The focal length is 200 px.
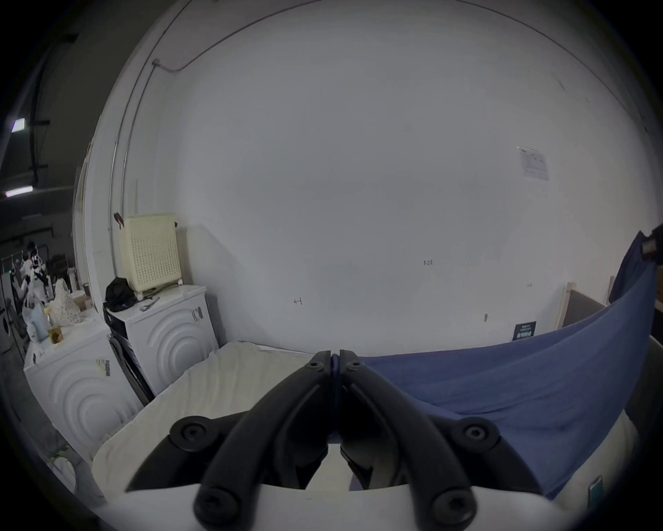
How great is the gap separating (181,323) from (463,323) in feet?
4.827

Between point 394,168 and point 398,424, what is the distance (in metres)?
0.907

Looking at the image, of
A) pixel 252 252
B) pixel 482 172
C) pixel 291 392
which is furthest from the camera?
pixel 252 252

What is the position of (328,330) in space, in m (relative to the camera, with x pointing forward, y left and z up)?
(0.997, 0.018, -0.340)

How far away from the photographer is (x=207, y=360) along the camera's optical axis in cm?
81.8

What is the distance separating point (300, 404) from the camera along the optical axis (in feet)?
0.205

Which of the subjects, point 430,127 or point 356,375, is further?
point 430,127

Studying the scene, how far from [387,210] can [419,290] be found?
0.391 meters

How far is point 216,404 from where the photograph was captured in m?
0.544

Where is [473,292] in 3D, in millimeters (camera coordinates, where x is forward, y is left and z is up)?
(773, -672, -127)

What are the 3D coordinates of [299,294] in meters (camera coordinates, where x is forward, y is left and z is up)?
(1.003, 0.168, -0.147)

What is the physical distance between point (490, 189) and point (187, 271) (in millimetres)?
1951

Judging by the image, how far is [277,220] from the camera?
0.961 metres

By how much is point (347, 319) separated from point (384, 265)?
0.327 meters

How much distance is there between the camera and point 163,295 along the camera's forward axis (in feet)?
2.830

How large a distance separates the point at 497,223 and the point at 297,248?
3.222 ft

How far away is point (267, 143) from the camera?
2.933 feet

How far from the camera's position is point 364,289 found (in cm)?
90.9

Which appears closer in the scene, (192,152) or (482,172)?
(482,172)

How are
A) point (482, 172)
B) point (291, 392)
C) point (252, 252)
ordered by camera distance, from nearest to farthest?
point (291, 392), point (482, 172), point (252, 252)

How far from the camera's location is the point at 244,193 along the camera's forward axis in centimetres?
98.3

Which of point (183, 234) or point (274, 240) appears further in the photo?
point (183, 234)

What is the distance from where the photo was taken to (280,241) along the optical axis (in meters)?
0.978
